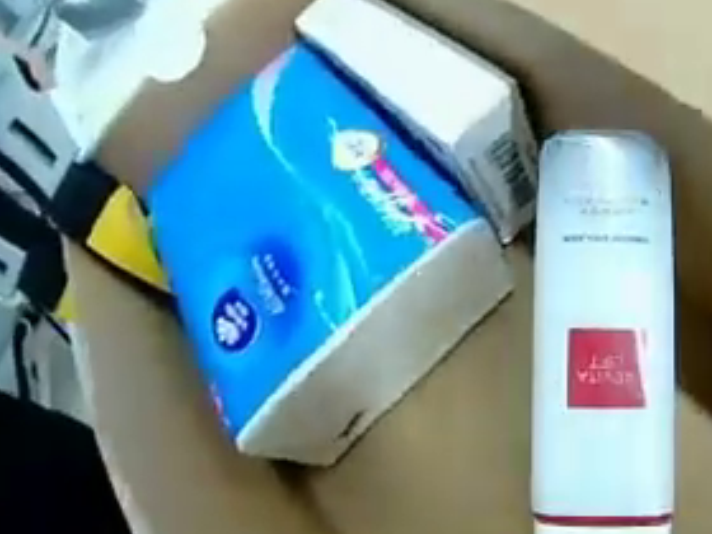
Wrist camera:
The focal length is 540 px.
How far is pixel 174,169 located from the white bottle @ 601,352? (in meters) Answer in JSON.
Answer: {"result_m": 0.186}
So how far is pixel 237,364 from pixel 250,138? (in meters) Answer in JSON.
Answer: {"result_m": 0.085}
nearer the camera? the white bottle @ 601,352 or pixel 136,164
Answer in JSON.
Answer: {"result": "white bottle @ 601,352"}
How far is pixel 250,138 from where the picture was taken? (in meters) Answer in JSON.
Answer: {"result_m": 0.197}
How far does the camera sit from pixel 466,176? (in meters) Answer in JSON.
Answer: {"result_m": 0.154}
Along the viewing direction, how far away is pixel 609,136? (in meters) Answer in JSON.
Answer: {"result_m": 0.107}
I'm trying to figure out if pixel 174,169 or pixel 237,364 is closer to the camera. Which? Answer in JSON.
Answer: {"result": "pixel 237,364"}
